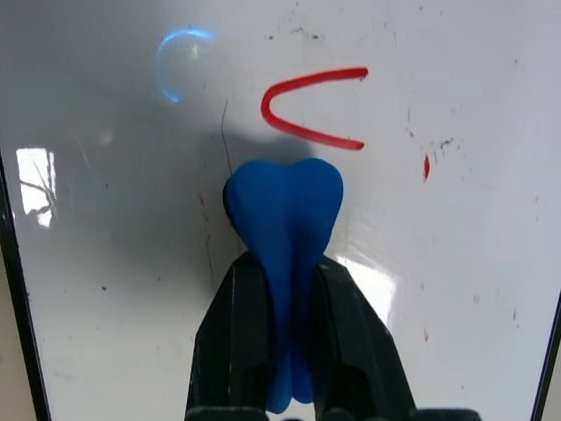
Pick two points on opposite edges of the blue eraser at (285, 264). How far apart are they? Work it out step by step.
Real size: about 6.7 cm
Edges: (282, 163), (290, 399)
Size in the image = sqrt((290 - 282)^2 + (399 - 163)^2) = 236 px
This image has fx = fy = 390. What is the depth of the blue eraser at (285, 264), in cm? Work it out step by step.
Distance = focal length * real size / size in the image = 390 * 6.7 / 236 = 11.1 cm
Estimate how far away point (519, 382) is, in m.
0.164
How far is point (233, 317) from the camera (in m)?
0.088
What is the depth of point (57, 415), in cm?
14.4
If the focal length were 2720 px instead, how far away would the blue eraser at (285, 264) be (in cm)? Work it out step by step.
Distance = focal length * real size / size in the image = 2720 * 6.7 / 236 = 77.2 cm
